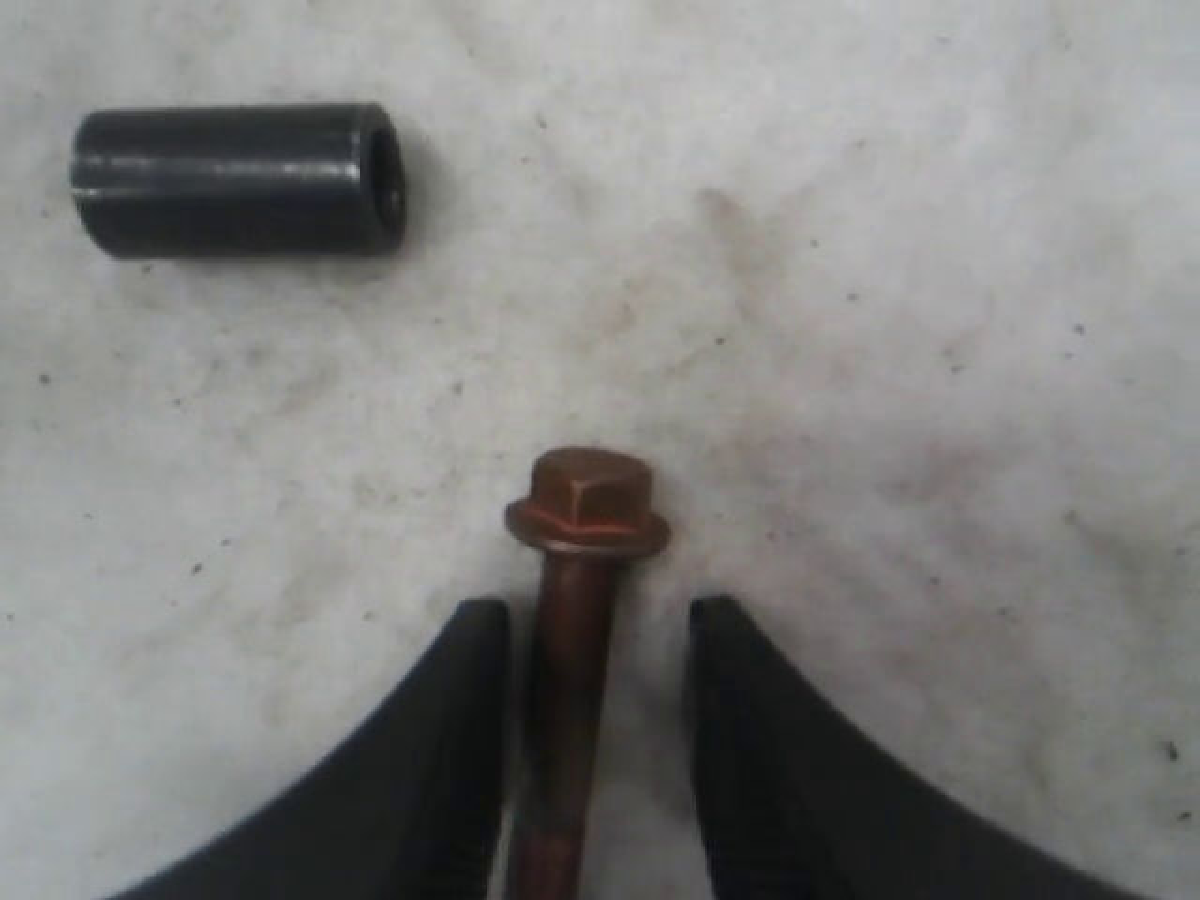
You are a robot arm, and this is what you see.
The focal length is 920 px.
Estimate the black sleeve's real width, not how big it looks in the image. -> 17 mm
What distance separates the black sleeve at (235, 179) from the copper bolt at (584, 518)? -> 55 mm
